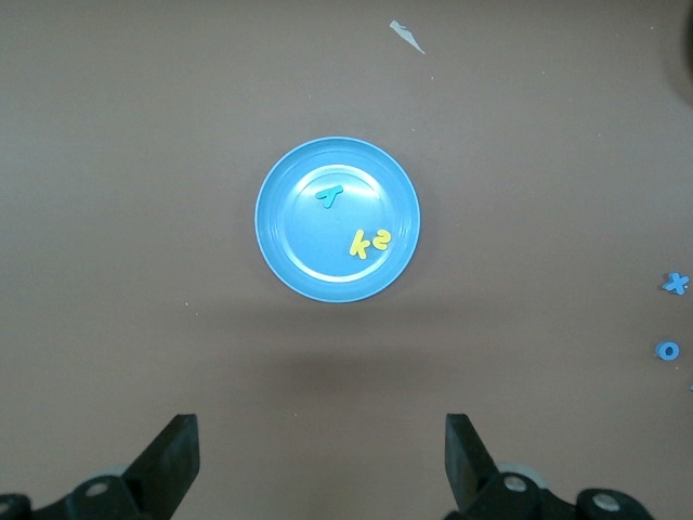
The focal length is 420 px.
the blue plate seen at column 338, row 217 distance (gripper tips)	14.8 in
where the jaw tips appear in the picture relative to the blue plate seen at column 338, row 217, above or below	below
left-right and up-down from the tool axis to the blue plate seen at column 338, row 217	left: 0.2 in / up: 3.5 in
